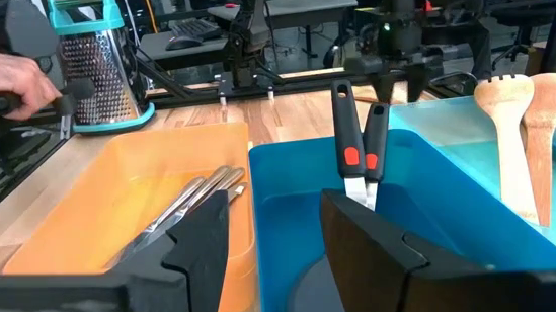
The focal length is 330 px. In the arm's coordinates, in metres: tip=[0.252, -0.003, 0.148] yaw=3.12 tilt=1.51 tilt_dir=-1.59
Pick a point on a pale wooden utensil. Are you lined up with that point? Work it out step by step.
Pale wooden utensil: at (549, 119)
Spot straight below the gripper: below the image
Offset right in the image ≈ 0.295 m
Offset up in the image ≈ 0.229 m
Image right, in the arm's axes = (cos(yaw), sin(yaw)) = (cos(3.12), sin(3.12)) = (-1.000, 0.022)
Image up, in the arm's axes = (-sin(yaw), cos(yaw)) = (-0.022, -1.000)
Move = offset right · image right + offset up · image up = 0.295 · (-1.000, 0.022) + 0.229 · (-0.022, -1.000) = (-0.300, -0.223) m
Goal = tip + move = (0.252, -0.003) + (-0.300, -0.223) = (-0.048, -0.226) m
Distance to move = √((-0.300)² + (-0.223)²) = 0.374 m
Lined up (within 0.02 m)? 0.374 ≥ 0.02, so no
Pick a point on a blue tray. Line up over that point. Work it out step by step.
Blue tray: at (431, 200)
Spot straight below the gripper: below the image
Offset right in the image ≈ 0.156 m
Offset up in the image ≈ 0.182 m
Image right, in the arm's axes = (cos(yaw), sin(yaw)) = (cos(3.12), sin(3.12)) = (-1.000, 0.022)
Image up, in the arm's axes = (-sin(yaw), cos(yaw)) = (-0.022, -1.000)
Move = offset right · image right + offset up · image up = 0.156 · (-1.000, 0.022) + 0.182 · (-0.022, -1.000) = (-0.160, -0.179) m
Goal = tip + move = (0.252, -0.003) + (-0.160, -0.179) = (0.092, -0.182) m
Distance to move = √((-0.160)² + (-0.179)²) = 0.240 m
Lined up to begin with (within 0.02 m)? 0.240 ≥ 0.02, so no
